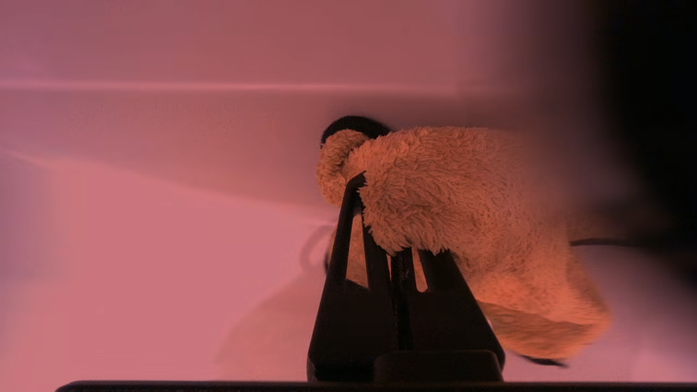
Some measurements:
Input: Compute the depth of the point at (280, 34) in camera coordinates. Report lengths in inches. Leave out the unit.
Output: 7.5
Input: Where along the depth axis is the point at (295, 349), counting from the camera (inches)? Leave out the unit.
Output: 9.6
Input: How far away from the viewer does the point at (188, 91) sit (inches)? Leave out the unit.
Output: 7.7
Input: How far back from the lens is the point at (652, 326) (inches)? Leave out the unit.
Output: 7.8
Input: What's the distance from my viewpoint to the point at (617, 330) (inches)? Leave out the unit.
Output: 8.0
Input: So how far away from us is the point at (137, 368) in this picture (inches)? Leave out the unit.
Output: 9.9
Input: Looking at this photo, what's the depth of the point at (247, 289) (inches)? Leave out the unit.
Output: 10.0
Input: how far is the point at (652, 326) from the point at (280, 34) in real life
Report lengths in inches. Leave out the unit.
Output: 10.4
